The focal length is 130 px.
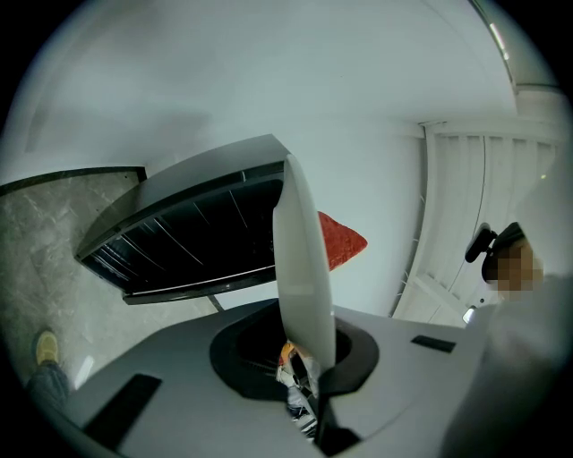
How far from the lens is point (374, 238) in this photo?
4.473 ft

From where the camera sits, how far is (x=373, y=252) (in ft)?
4.643

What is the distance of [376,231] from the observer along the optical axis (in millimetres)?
1328

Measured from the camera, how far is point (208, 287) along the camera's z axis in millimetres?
419

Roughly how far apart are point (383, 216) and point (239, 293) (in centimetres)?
174.8

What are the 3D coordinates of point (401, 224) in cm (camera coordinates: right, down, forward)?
(136.5, -4.6, 135.9)

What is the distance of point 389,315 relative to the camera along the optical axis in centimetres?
217.4

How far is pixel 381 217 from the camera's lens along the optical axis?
126.9 cm

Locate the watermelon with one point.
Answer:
(342, 239)

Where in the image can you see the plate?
(303,267)

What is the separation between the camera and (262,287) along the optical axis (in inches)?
51.75

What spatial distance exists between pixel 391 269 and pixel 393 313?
1468 mm

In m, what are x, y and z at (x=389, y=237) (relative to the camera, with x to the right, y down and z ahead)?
(1.214, 0.116, 1.402)

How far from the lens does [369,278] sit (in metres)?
1.596
